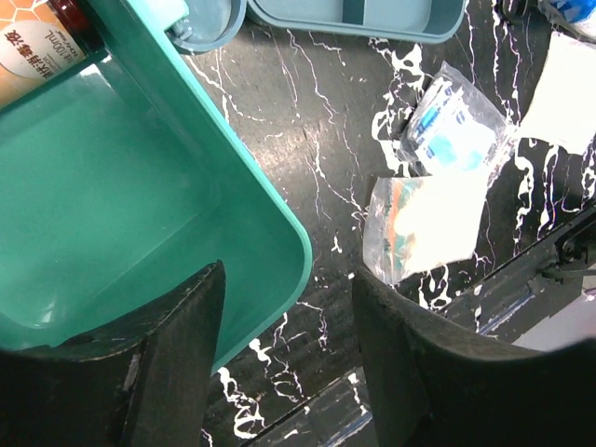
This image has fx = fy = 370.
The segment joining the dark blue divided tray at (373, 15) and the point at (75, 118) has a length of 20 cm.
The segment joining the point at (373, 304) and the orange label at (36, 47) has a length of 16 cm.
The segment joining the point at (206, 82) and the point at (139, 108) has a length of 4 cm.
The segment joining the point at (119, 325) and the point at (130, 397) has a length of 2 cm.
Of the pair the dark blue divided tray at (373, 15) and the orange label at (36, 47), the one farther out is the dark blue divided tray.
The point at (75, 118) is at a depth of 19 cm.
